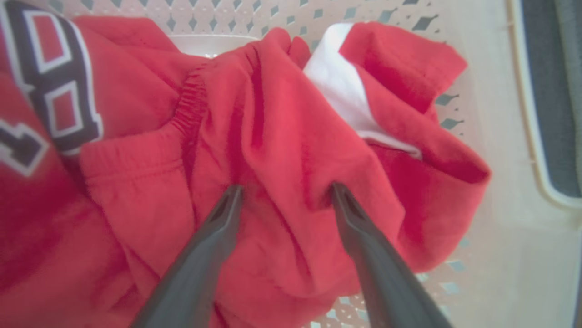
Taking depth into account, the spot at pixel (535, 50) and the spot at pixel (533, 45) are 4 mm apart.
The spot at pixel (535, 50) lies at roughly 173 mm from the camera.
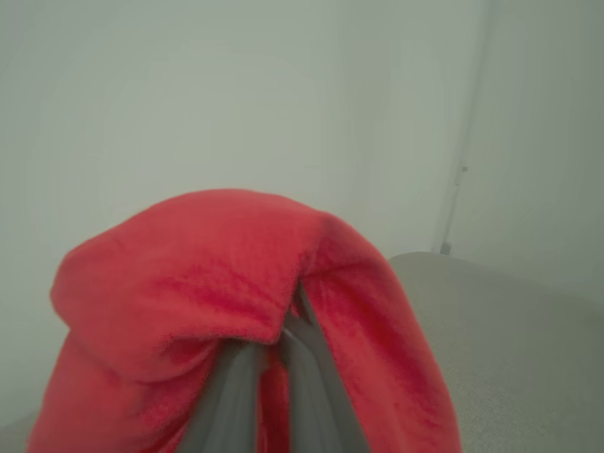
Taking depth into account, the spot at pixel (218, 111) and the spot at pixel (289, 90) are 148 mm apart.
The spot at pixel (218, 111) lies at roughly 486 mm from the camera.
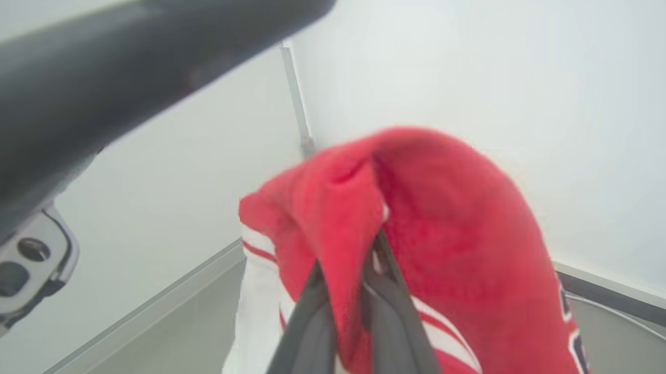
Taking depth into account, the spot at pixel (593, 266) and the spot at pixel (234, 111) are 696 mm apart.
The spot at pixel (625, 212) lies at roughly 458 mm from the camera.
